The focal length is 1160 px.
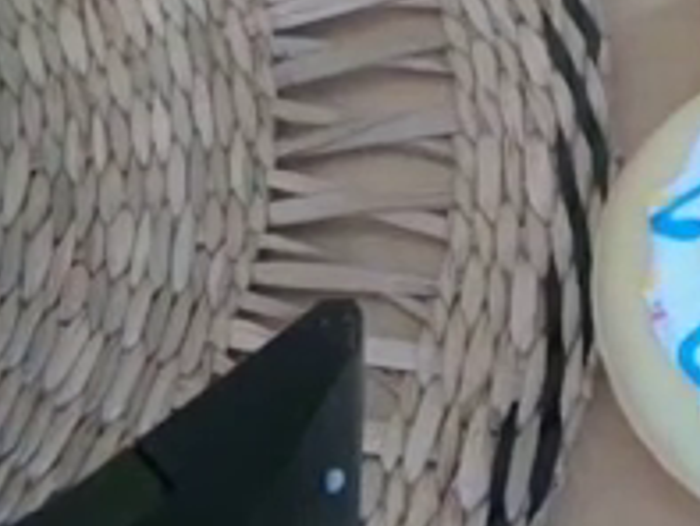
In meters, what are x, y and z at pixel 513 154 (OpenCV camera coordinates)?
(0.032, -0.021, 0.220)

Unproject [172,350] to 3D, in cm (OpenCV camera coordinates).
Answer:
(-3.2, 1.6, 21.8)

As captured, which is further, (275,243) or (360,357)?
(275,243)

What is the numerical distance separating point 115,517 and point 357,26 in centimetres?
17.7

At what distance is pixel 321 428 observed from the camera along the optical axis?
0.266 feet

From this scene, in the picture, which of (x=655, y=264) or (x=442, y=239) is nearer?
(x=655, y=264)

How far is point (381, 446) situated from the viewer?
209 mm

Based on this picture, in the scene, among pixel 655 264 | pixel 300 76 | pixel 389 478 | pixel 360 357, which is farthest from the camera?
pixel 300 76

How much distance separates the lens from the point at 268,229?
22.3 centimetres

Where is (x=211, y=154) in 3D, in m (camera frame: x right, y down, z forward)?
(-0.027, -0.021, 0.228)

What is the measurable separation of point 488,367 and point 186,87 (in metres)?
0.082

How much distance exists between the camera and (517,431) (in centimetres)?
20.6

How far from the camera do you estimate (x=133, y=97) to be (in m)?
0.232

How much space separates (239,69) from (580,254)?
0.077 metres

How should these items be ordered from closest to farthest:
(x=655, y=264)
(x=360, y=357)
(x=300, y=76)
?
(x=360, y=357) → (x=655, y=264) → (x=300, y=76)

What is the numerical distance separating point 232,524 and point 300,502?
0.039 ft

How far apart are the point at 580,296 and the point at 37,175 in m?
0.108

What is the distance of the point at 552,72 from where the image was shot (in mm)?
223

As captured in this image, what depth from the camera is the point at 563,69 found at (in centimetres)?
22.3

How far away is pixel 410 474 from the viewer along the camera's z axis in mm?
207

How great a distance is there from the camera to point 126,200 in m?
0.227

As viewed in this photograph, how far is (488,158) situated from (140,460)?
0.156 meters

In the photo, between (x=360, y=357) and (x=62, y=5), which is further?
(x=62, y=5)
